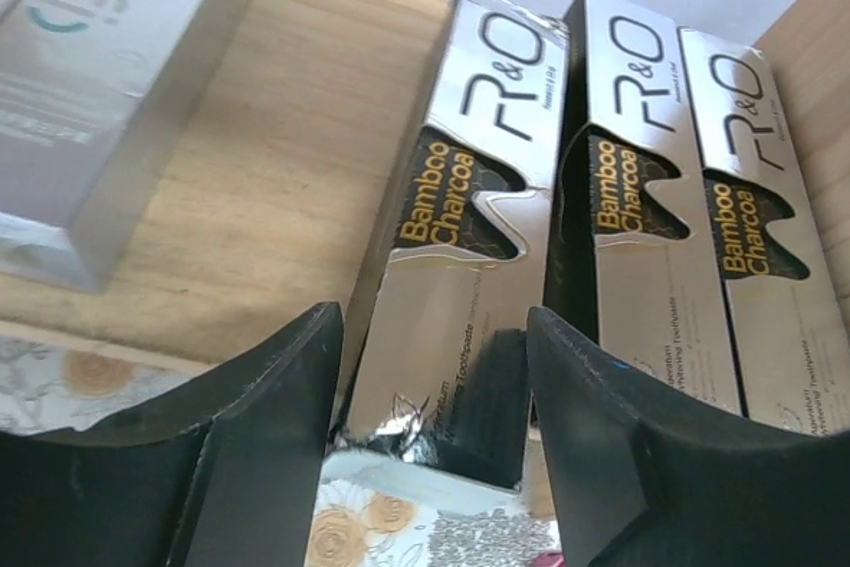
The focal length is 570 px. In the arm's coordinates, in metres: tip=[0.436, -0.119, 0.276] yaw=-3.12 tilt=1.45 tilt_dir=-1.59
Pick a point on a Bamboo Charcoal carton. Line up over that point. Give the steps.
Bamboo Charcoal carton: pixel (632, 272)
Spot straight below the gripper: (432, 318)
Offset right in the picture ≈ 0.064 m
Offset up in the picture ≈ 0.023 m
Picture right, in the arm's axes = (cos(yaw), sin(yaw)) = (cos(-3.12), sin(-3.12)) = (-1.000, -0.022)
Picture up, in the arm's axes = (-sin(yaw), cos(yaw)) = (0.022, -1.000)
Move = offset right · picture right + offset up · picture up = 0.064 · (-1.000, -0.022) + 0.023 · (0.022, -1.000) = (-0.063, -0.024) m
Target = tip + move = (0.436, -0.119) + (-0.063, -0.024) = (0.373, -0.143) m
Distance to move = √((-0.063)² + (-0.024)²) = 0.067 m
Lined up to begin with (within 0.02 m)? 0.067 ≥ 0.02, so no
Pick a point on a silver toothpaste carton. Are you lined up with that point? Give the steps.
Silver toothpaste carton: pixel (801, 384)
Spot straight below the gripper: (432, 318)
Offset right in the picture ≈ 0.118 m
Offset up in the picture ≈ -0.008 m
Picture right, in the arm's axes = (cos(yaw), sin(yaw)) = (cos(-3.12), sin(-3.12)) = (-1.000, -0.022)
Picture up, in the arm's axes = (-sin(yaw), cos(yaw)) = (0.022, -1.000)
Move = offset right · picture right + offset up · picture up = 0.118 · (-1.000, -0.022) + (-0.008) · (0.022, -1.000) = (-0.118, 0.005) m
Target = tip + move = (0.436, -0.119) + (-0.118, 0.005) = (0.318, -0.114) m
Distance to move = √((-0.118)² + 0.005²) = 0.118 m
Lined up (within 0.02 m)? 0.118 ≥ 0.02, so no
